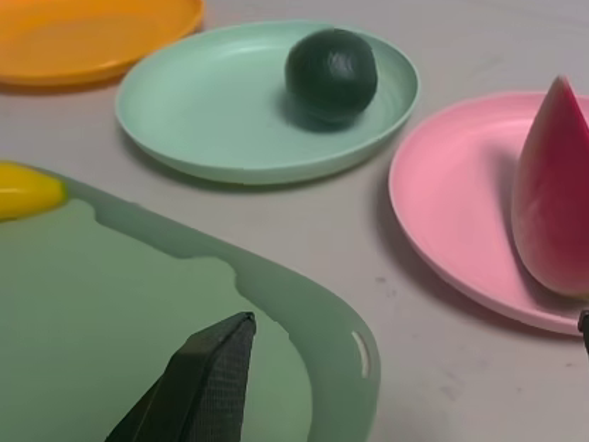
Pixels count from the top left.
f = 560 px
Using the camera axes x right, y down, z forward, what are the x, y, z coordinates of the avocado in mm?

(-25, -140, 335)

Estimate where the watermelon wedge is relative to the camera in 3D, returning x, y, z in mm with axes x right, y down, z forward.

(87, -22, 232)

